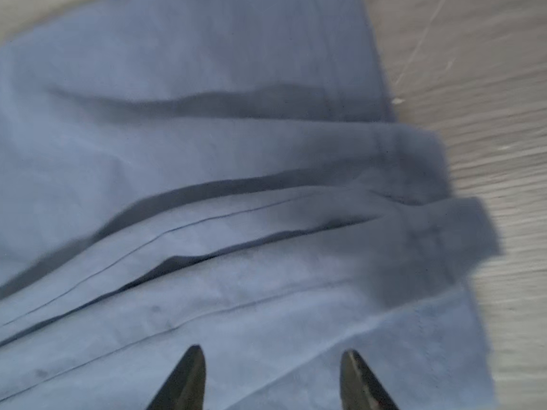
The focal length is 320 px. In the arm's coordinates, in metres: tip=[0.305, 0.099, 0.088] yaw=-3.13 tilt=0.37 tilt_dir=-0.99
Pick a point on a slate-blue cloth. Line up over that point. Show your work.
Slate-blue cloth: at (164, 182)
Where the gripper would land: (302, 262)
Offset right in the picture ≈ -0.069 m
Offset up in the picture ≈ 0.038 m
Picture right, in the arm's axes = (cos(yaw), sin(yaw)) = (cos(-3.13), sin(-3.13)) = (-1.000, -0.012)
Picture up, in the arm's axes = (-sin(yaw), cos(yaw)) = (0.012, -1.000)
Move = offset right × picture right + offset up × picture up = -0.069 × (-1.000, -0.012) + 0.038 × (0.012, -1.000) = (0.069, -0.037) m
New position = tip + move = (0.305, 0.099) + (0.069, -0.037) = (0.374, 0.062) m
Length of the move = √(0.069² + (-0.037)²) = 0.078 m
Lined up already (within 0.02 m)? 0.078 ≥ 0.02, so no
